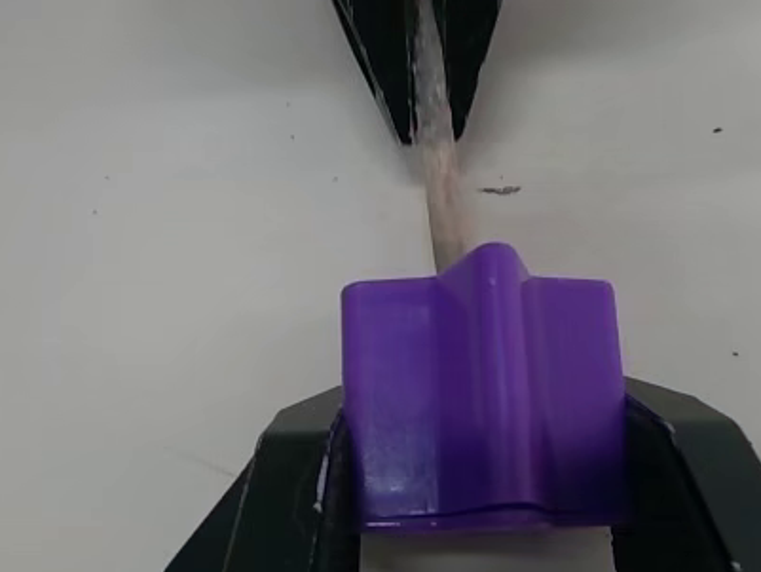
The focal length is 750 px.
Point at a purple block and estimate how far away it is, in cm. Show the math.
Location: (484, 384)
Endpoints: (343, 393), (624, 381)
Size in pixels = √((624 - 343)² + (393 - 381)²) = 281 px
Real size ≈ 3.1 cm
Distance = focal length · real size / size in pixels = 750 · 3.1 / 281 = 8.3 cm
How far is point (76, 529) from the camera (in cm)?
10.1
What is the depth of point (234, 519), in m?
0.069
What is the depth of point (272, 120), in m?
0.120
